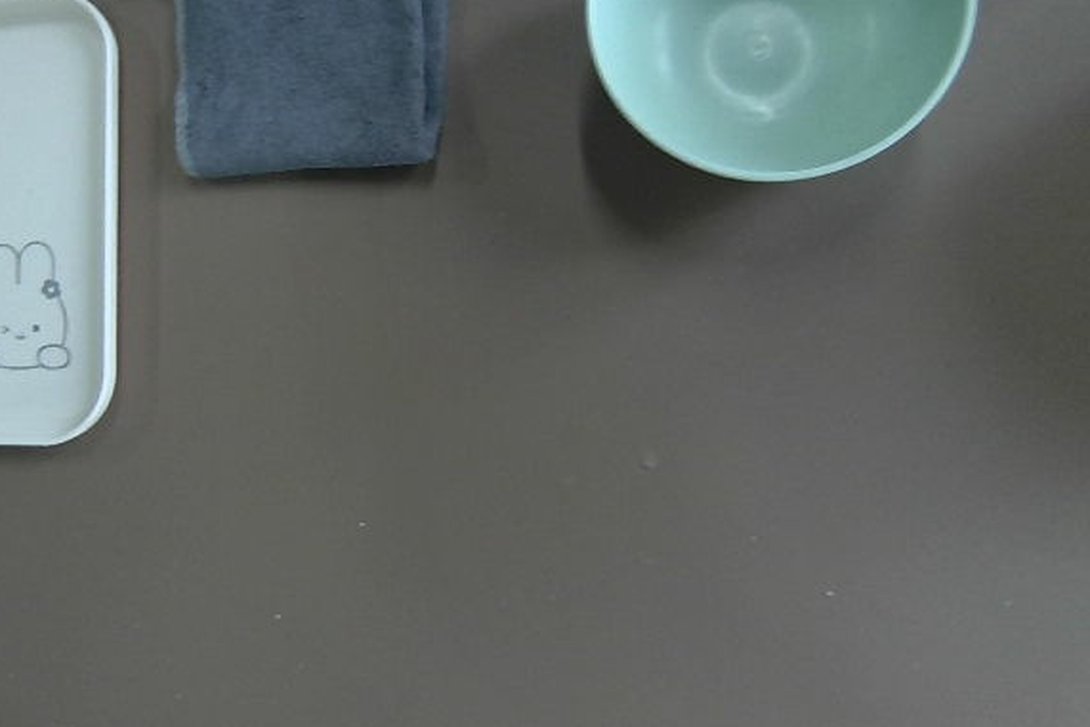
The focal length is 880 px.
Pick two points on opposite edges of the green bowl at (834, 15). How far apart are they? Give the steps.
True size ≈ 13.3 cm
Edge pixels: (586, 15), (974, 15)
Size in the image = 974 - 586 = 388 px
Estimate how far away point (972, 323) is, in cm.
35.0
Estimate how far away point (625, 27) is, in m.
0.346
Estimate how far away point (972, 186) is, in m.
0.354
